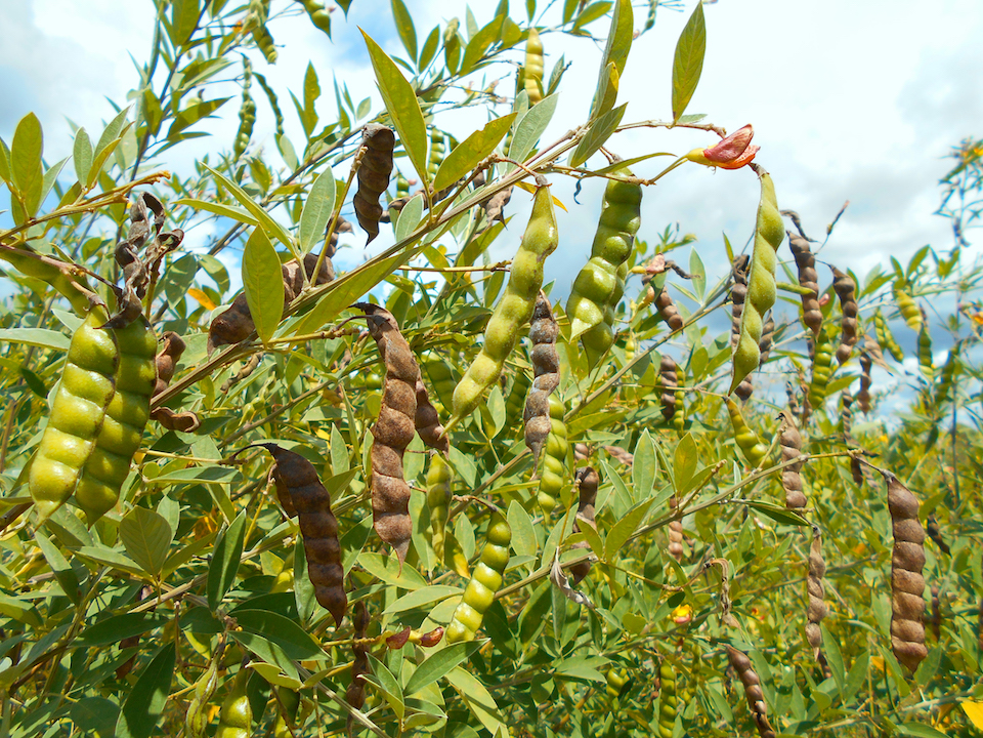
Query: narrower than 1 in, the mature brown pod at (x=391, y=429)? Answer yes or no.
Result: yes
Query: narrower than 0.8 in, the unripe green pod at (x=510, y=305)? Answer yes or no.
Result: yes
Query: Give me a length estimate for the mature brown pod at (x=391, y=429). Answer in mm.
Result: 71 mm
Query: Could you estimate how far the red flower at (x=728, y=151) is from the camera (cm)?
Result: 17.3 cm
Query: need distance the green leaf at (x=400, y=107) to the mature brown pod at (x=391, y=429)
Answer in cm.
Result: 8.4 cm
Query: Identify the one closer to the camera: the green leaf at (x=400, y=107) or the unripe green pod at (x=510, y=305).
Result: the green leaf
